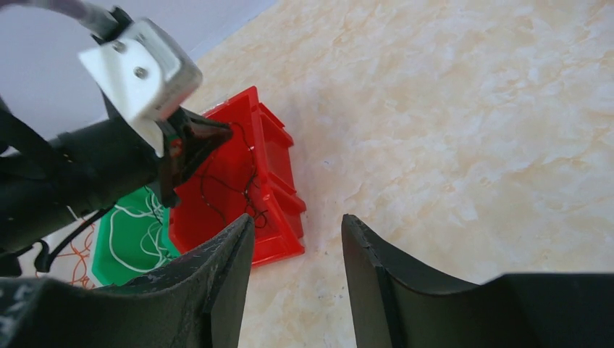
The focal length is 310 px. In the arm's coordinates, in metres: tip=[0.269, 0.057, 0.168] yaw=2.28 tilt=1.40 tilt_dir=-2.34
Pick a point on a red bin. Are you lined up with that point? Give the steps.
Red bin: pixel (279, 142)
Spot straight below the gripper: (390, 277)
Error right in the picture ~ -0.099 m
Error up in the picture ~ 0.156 m
Picture right, in the arm's axes = (cos(yaw), sin(yaw)) = (cos(2.28), sin(2.28)) = (-0.651, 0.759)
Picture up, in the arm's axes = (-sin(yaw), cos(yaw)) = (-0.759, -0.651)
Move = error right * picture right + error up * picture up = -0.099 * (-0.651, 0.759) + 0.156 * (-0.759, -0.651) = (-0.054, -0.177) m
Goal = tip + move = (0.269, 0.057) + (-0.054, -0.177) = (0.215, -0.120) m
Distance to move = sqrt((-0.054)**2 + (-0.177)**2) = 0.185 m
Lined up (within 0.02 m)? 0.185 >= 0.02, so no
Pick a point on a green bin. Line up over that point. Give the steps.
Green bin: pixel (119, 243)
Spot straight below the gripper: (390, 277)
Error right in the picture ~ -0.307 m
Error up in the picture ~ 0.059 m
Picture right, in the arm's axes = (cos(yaw), sin(yaw)) = (cos(2.28), sin(2.28)) = (-0.651, 0.759)
Picture up, in the arm's axes = (-sin(yaw), cos(yaw)) = (-0.759, -0.651)
Move = error right * picture right + error up * picture up = -0.307 * (-0.651, 0.759) + 0.059 * (-0.759, -0.651) = (0.155, -0.271) m
Goal = tip + move = (0.269, 0.057) + (0.155, -0.271) = (0.424, -0.214) m
Distance to move = sqrt(0.155**2 + (-0.271)**2) = 0.312 m
Lined up to begin with (within 0.02 m)? 0.312 >= 0.02, so no
